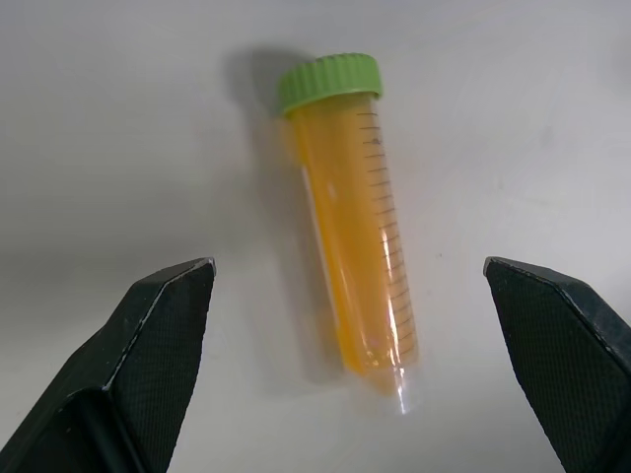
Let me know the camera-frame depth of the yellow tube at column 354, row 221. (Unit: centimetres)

13.3

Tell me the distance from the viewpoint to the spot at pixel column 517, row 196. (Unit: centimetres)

17.2

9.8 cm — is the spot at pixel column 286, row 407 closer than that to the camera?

Nope

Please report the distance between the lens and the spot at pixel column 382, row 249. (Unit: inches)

5.4

